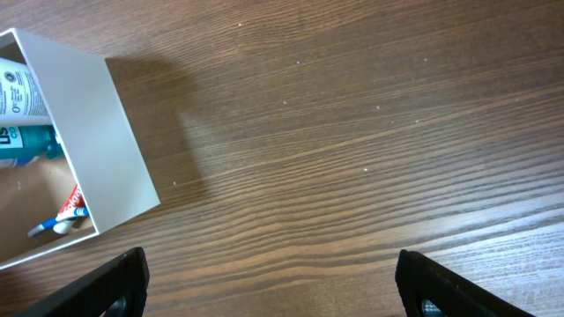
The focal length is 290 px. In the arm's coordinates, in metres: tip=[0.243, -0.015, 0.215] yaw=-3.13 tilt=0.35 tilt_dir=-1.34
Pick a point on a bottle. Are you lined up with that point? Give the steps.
Bottle: pixel (22, 106)
Spot straight below the gripper: (296, 171)
Offset right in the image: about -0.225 m
Offset up in the image: about 0.064 m
Image right, in the arm's axes = (cos(yaw), sin(yaw)) = (cos(-3.13), sin(-3.13)) = (-1.000, -0.012)
Image up, in the arm's axes = (-sin(yaw), cos(yaw)) = (0.012, -1.000)
Move = offset right * image right + offset up * image up = -0.225 * (-1.000, -0.012) + 0.064 * (0.012, -1.000) = (0.226, -0.061) m
New position = tip + move = (0.243, -0.015) + (0.226, -0.061) = (0.469, -0.076) m
Length of the move = sqrt(0.226^2 + (-0.061)^2) = 0.234 m
Lined up (within 0.02 m)? 0.234 >= 0.02, so no
